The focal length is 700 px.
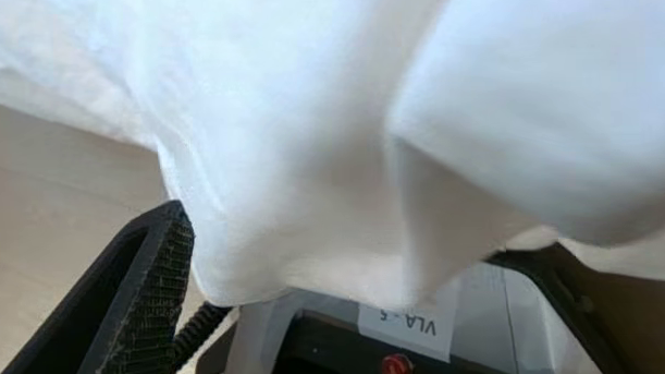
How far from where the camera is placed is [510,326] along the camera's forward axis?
0.57m

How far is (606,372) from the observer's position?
21.34 inches

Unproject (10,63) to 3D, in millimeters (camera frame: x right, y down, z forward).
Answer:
(-181, -68, 427)

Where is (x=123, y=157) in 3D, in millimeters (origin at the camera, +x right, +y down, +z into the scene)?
(-343, -46, 1217)

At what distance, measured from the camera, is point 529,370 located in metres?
0.57

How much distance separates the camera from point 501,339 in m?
0.58

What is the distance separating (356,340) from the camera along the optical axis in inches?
26.75

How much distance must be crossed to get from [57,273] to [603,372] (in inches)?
43.28

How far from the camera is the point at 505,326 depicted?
57.7cm

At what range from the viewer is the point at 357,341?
680mm

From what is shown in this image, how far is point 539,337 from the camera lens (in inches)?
21.93

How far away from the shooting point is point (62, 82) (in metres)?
0.40

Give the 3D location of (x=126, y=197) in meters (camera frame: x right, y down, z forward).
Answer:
(-0.341, 0.021, 1.220)
